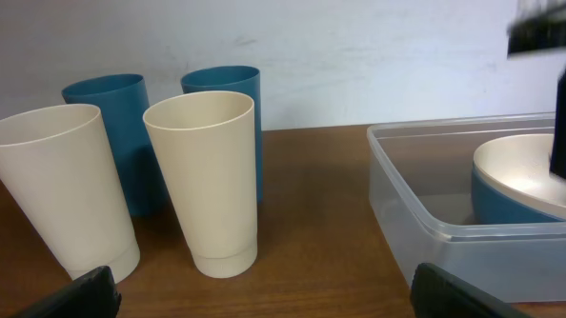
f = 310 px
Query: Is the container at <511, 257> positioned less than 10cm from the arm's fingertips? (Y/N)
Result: N.
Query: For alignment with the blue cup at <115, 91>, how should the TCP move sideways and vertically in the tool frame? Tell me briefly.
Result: It needs 16.0cm left and 0.6cm up.
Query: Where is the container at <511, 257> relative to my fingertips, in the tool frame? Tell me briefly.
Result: It's 17.8cm right, 8.3cm down and 10.3cm forward in the gripper's frame.
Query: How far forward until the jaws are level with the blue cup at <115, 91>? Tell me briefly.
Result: About 25.7cm along the axis.
